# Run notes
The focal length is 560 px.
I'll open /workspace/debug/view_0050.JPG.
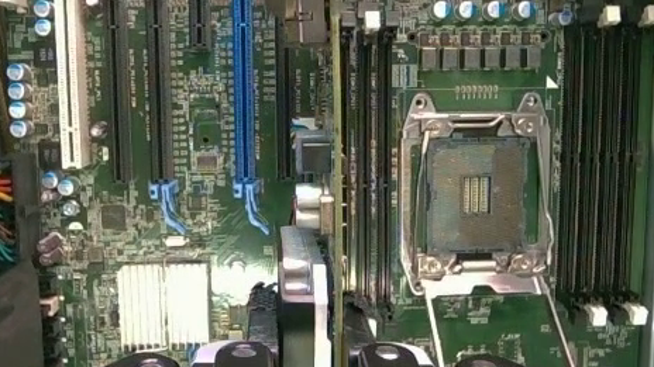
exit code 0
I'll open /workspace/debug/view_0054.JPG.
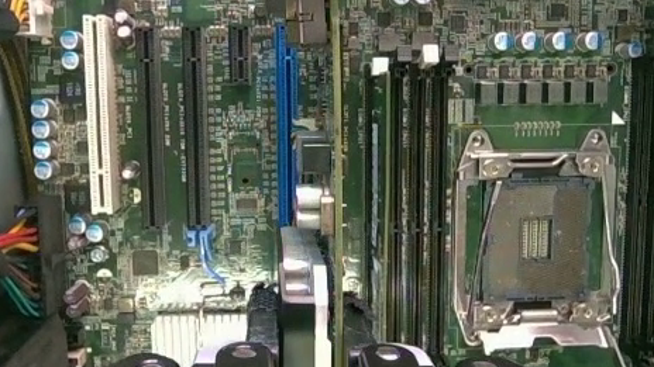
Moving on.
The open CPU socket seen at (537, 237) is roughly 7.5 centimetres across.
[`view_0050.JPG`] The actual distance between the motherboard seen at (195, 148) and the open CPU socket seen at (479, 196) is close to 14.5 centimetres.
